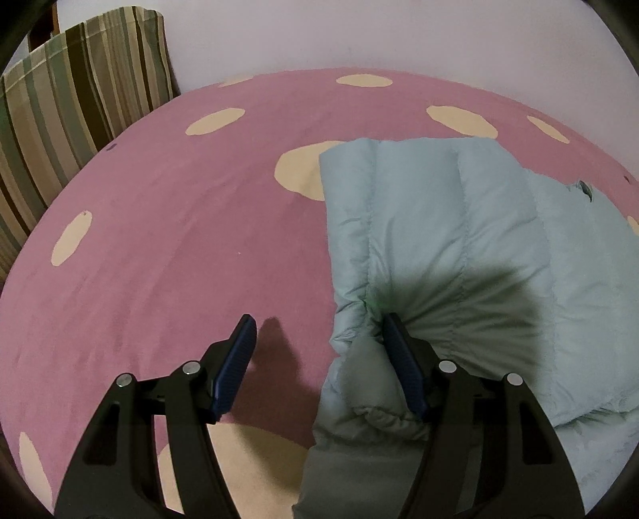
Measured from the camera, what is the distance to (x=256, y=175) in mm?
213

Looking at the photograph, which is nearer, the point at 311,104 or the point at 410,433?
the point at 410,433

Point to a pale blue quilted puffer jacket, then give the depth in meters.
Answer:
[459,239], 0.117 meters

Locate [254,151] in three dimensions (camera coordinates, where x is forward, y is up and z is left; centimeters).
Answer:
(24.4, 11.8, 7.1)

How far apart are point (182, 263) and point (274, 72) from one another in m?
0.642

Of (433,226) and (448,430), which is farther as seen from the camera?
(433,226)

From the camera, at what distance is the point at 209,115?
1.176 feet

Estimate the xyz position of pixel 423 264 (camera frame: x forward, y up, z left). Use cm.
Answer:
(11.3, -0.3, -5.1)

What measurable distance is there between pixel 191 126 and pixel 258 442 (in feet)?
1.464

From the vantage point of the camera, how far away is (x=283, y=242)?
16.3cm

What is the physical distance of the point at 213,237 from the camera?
17.2cm

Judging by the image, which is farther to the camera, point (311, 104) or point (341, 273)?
point (311, 104)

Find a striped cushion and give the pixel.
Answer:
(67, 104)

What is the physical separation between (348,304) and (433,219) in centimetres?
6.4

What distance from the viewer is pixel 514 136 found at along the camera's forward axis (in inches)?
9.65

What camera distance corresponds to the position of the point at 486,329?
9.7 centimetres

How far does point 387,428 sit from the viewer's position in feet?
0.267

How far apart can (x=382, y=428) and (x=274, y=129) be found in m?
0.311

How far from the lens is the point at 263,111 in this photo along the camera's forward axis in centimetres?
32.0
